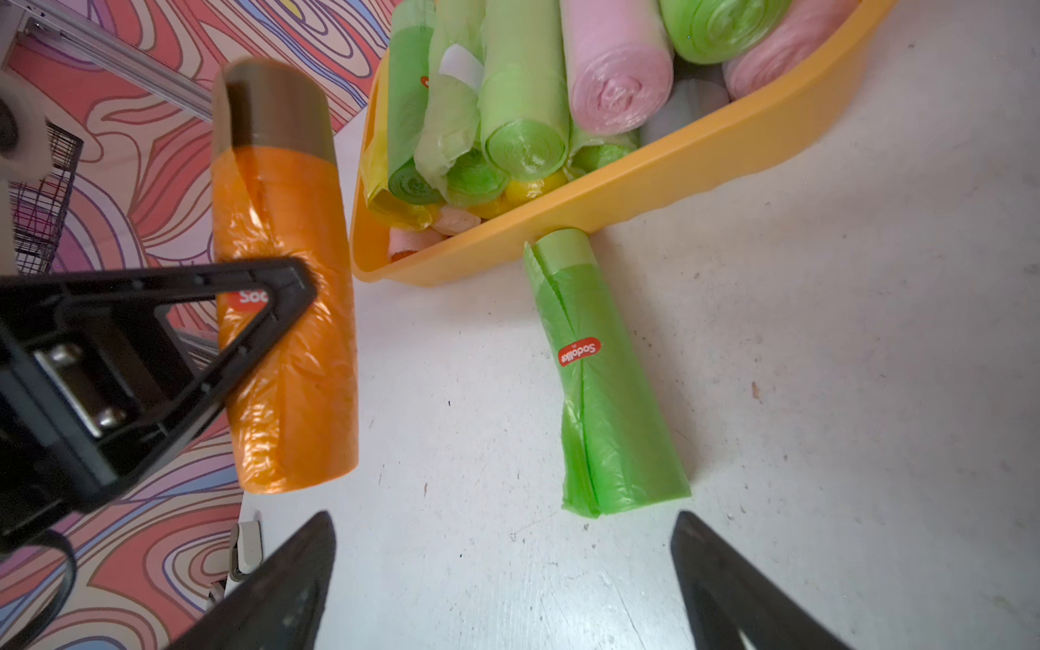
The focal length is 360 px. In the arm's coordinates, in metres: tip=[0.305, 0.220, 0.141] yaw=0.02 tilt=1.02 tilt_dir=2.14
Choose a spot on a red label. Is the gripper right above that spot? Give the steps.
Red label: pixel (586, 346)
Where the gripper would land: (637, 507)
Error right in the picture ~ -0.019 m
Error up in the picture ~ 0.071 m
Picture right, in the arm's axes = (cos(yaw), sin(yaw)) = (cos(0.02), sin(0.02)) = (1.000, 0.020)
Picture up, in the arm's axes = (-sin(yaw), cos(yaw)) = (-0.020, 1.000)
Move = error right * picture right + error up * picture up = -0.019 * (1.000, 0.020) + 0.071 * (-0.020, 1.000) = (-0.020, 0.071) m
Goal = tip + move = (0.305, 0.220) + (-0.020, 0.071) = (0.285, 0.291) m
Distance to move = sqrt((-0.020)**2 + 0.071**2) = 0.074 m
Lined up (within 0.02 m)? 0.074 >= 0.02, so no
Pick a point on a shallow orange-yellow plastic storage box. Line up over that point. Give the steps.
Shallow orange-yellow plastic storage box: pixel (753, 134)
Where the gripper would land: (637, 507)
Error right in the picture ~ 0.072 m
Error up in the picture ~ 0.134 m
Picture right, in the arm's axes = (cos(yaw), sin(yaw)) = (cos(0.02), sin(0.02)) = (1.000, 0.020)
Picture up, in the arm's axes = (-sin(yaw), cos(yaw)) = (-0.020, 1.000)
Move = error right * picture right + error up * picture up = 0.072 * (1.000, 0.020) + 0.134 * (-0.020, 1.000) = (0.069, 0.135) m
Goal = tip + move = (0.305, 0.220) + (0.069, 0.135) = (0.374, 0.355) m
Distance to move = sqrt(0.069**2 + 0.135**2) = 0.152 m
Lined up to begin with (within 0.02 m)? 0.152 >= 0.02, so no
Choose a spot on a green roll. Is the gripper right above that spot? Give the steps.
Green roll: pixel (626, 472)
Where the gripper would land: (637, 507)
Error right in the picture ~ -0.004 m
Error up in the picture ~ 0.013 m
Picture right, in the arm's axes = (cos(yaw), sin(yaw)) = (cos(0.02), sin(0.02)) = (1.000, 0.020)
Picture up, in the arm's axes = (-sin(yaw), cos(yaw)) = (-0.020, 1.000)
Move = error right * picture right + error up * picture up = -0.004 * (1.000, 0.020) + 0.013 * (-0.020, 1.000) = (-0.004, 0.013) m
Goal = tip + move = (0.305, 0.220) + (-0.004, 0.013) = (0.301, 0.233) m
Distance to move = sqrt((-0.004)**2 + 0.013**2) = 0.014 m
Lined up (within 0.02 m)? 0.014 < 0.02, so yes
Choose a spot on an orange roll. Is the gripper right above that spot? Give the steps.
Orange roll: pixel (276, 179)
Where the gripper would land: (637, 507)
Error right in the picture ~ -0.071 m
Error up in the picture ~ 0.109 m
Picture right, in the arm's axes = (cos(yaw), sin(yaw)) = (cos(0.02), sin(0.02)) = (1.000, 0.020)
Picture up, in the arm's axes = (-sin(yaw), cos(yaw)) = (-0.020, 1.000)
Move = error right * picture right + error up * picture up = -0.071 * (1.000, 0.020) + 0.109 * (-0.020, 1.000) = (-0.073, 0.108) m
Goal = tip + move = (0.305, 0.220) + (-0.073, 0.108) = (0.232, 0.328) m
Distance to move = sqrt((-0.073)**2 + 0.108**2) = 0.130 m
Lined up (within 0.02 m)? 0.130 >= 0.02, so no
